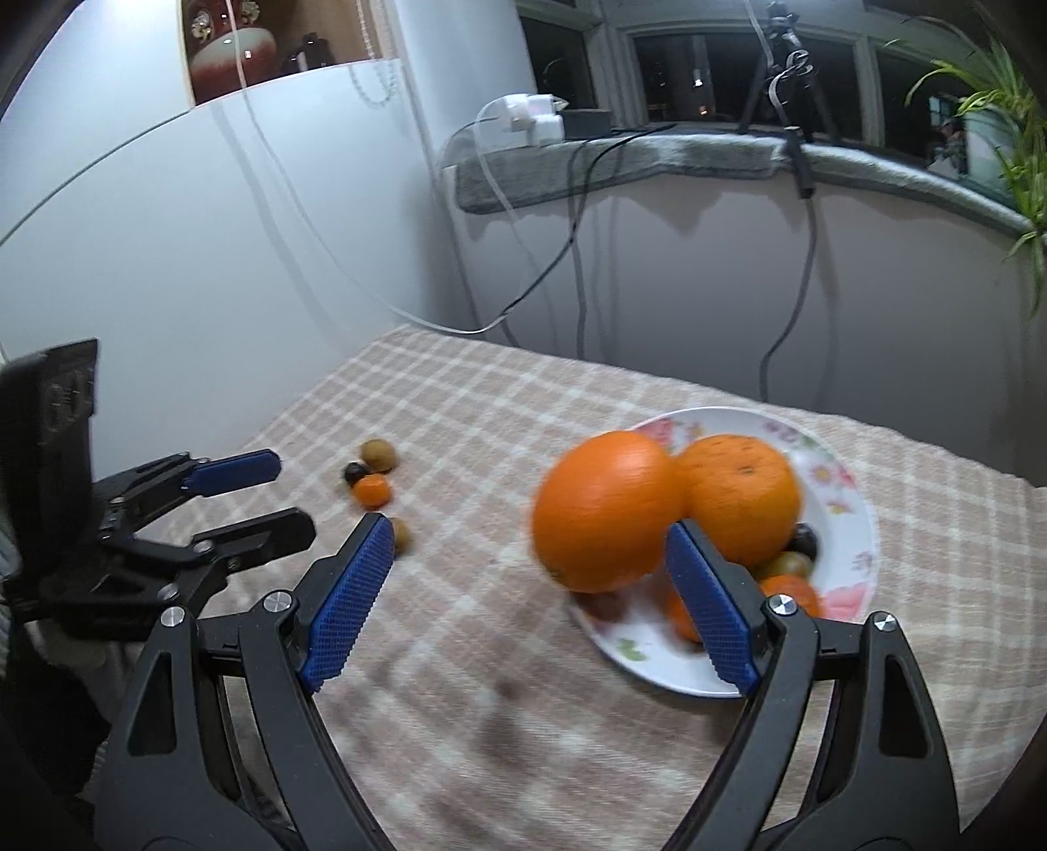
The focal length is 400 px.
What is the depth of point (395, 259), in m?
0.52
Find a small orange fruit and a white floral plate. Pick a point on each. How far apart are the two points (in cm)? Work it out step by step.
Small orange fruit: at (608, 503), depth ≈ 14.7 cm
White floral plate: at (627, 624), depth ≈ 16.3 cm
Gap across the image ≈ 6.5 cm
Depth gap = 16.3 - 14.7 = 1.6 cm
Straight-line distance = √(gap across the image² + depth gap²) = √(6.5² + 1.6²) = 6.7 cm
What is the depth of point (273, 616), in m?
0.06
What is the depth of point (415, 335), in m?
0.49
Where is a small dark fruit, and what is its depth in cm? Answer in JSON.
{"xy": [805, 542], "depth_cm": 16.3}
